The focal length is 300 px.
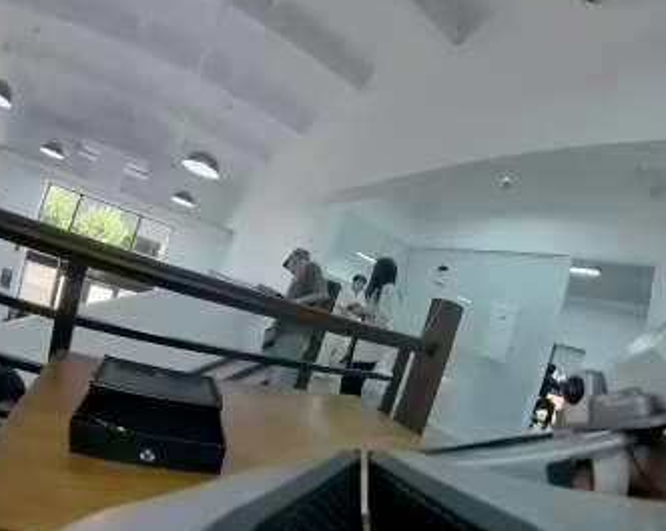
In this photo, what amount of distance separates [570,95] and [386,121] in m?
1.65

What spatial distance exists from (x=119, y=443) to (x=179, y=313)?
78.81 inches

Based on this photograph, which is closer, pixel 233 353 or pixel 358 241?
pixel 233 353

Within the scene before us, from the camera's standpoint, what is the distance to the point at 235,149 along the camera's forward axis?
5052 mm

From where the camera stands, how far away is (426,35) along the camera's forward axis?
2480mm

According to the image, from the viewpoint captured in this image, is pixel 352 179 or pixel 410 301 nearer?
pixel 352 179

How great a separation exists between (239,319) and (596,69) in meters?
2.95

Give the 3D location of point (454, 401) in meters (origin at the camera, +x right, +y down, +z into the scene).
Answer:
(1.400, 1.577, 3.115)

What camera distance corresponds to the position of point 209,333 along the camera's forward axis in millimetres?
2250

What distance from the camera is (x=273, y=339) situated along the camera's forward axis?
239.3 centimetres

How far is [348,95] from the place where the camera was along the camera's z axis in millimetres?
3574

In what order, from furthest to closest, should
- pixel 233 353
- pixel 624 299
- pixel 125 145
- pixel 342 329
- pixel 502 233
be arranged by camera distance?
pixel 125 145 → pixel 624 299 → pixel 502 233 → pixel 342 329 → pixel 233 353

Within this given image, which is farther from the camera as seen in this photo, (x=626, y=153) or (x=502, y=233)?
(x=502, y=233)

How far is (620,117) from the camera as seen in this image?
1042 millimetres

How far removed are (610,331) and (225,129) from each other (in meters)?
7.36

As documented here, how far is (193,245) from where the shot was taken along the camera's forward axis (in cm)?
605.5

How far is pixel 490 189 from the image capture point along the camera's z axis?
10.058 feet

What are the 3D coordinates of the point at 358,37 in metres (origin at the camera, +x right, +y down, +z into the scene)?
(0.213, -2.415, 2.845)

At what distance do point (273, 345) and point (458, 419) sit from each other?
2280 mm

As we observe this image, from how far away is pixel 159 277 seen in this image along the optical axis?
827 mm

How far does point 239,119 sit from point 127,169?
2716mm

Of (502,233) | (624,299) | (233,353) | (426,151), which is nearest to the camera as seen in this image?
(233,353)

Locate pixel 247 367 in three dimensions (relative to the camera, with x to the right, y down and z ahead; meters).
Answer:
(-0.722, 0.839, 2.405)
